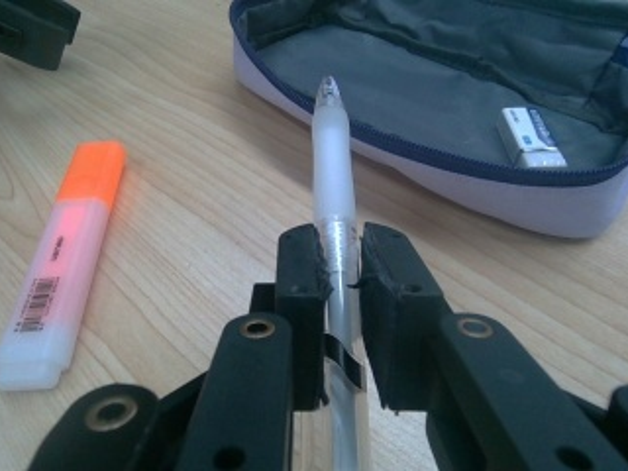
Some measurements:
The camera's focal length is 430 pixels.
Locate an open grey pencil case with one point.
(479, 108)

Give a pixel on the orange highlighter, and its distance along the optical axis in cm.
(67, 261), 16.9 cm

Where along the depth axis is the small white eraser, counting from the camera (cm)? Digits only.
20.2

